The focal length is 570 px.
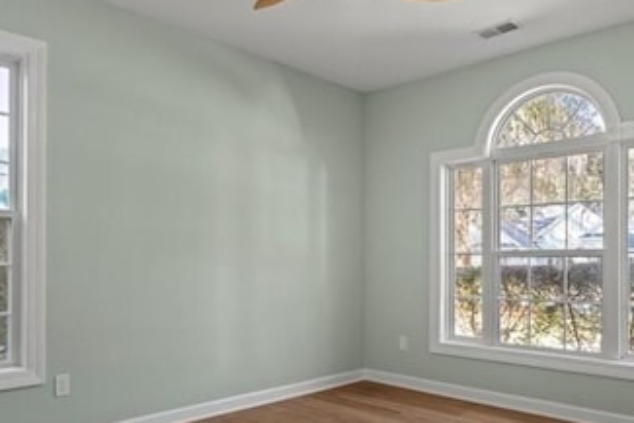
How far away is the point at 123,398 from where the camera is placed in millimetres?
3457

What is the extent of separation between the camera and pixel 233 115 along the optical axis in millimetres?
4294

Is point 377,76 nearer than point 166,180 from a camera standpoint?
No

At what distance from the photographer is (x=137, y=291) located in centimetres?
359

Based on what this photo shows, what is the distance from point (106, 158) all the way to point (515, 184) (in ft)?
9.94

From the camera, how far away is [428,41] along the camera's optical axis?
429cm

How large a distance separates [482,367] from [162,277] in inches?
101

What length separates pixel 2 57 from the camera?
3187mm

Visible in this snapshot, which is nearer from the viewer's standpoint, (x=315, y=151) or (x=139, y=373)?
(x=139, y=373)

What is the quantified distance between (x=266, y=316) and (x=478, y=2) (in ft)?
8.59

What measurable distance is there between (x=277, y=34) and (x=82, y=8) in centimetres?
130

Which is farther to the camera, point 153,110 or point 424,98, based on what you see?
point 424,98

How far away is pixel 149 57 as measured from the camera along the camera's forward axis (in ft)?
12.4

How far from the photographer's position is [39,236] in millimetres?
3137

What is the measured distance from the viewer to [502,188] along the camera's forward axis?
4.63 meters

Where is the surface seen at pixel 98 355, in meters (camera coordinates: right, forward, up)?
(-1.33, 3.36, -0.88)

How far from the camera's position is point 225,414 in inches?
156

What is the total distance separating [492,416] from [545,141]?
6.70 ft

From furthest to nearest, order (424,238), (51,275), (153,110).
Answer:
(424,238) → (153,110) → (51,275)

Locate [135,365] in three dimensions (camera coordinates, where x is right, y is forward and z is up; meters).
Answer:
(-1.16, 3.53, -0.99)

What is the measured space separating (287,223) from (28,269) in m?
2.10

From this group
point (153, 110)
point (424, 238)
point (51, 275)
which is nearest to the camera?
point (51, 275)

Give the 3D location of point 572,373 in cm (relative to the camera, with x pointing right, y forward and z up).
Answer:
(178, 401, -114)
